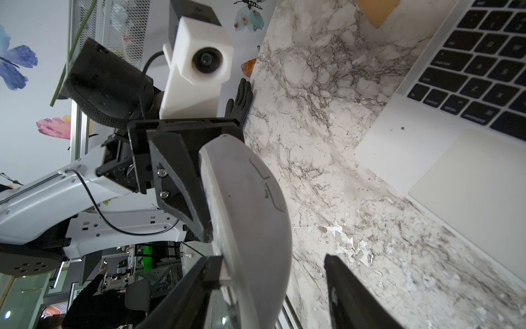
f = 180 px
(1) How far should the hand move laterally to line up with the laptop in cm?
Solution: 18.6 cm to the right
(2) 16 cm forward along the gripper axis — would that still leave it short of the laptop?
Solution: nope
